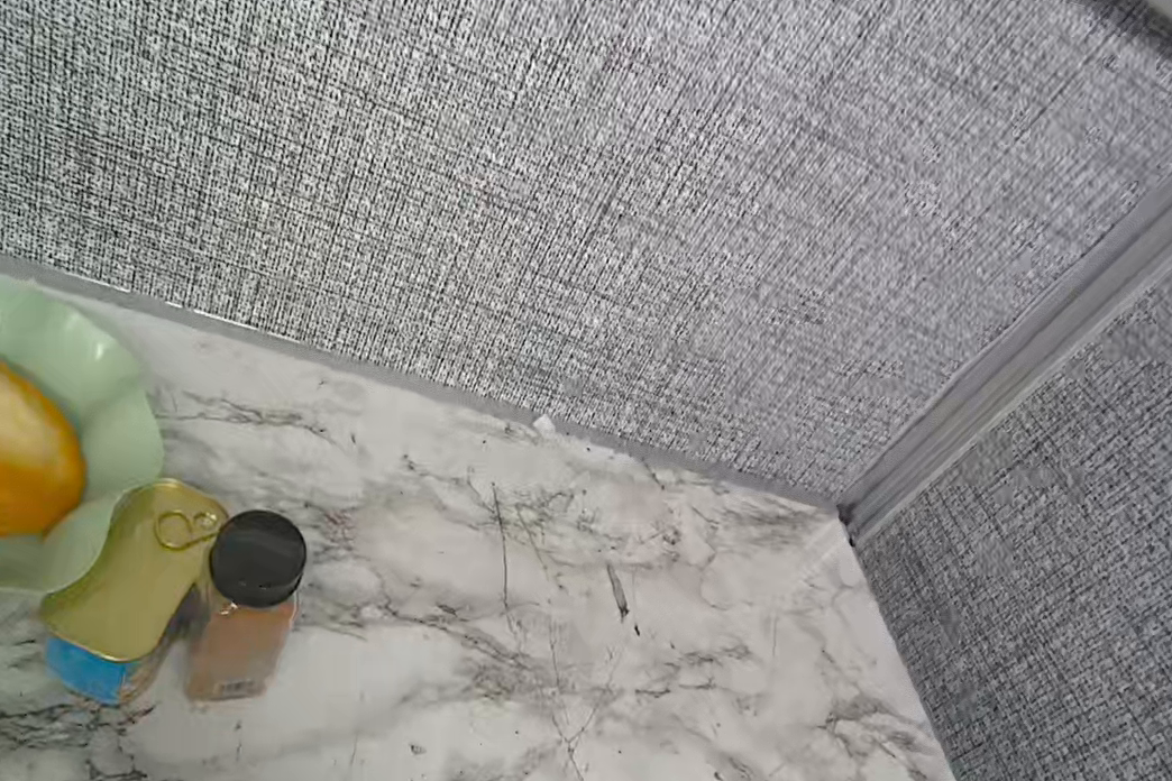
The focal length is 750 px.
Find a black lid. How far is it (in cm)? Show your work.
Position in the image: (261, 552)
Edges: (209, 558), (305, 558)
Apparent size = 305 − 209 = 96 px
Real size ≈ 4.2 cm
Depth = focal length × real size / apparent size = 750 × 4.2 / 96 = 32.8 cm
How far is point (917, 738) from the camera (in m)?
0.603
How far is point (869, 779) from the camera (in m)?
0.554
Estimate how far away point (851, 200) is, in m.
0.592
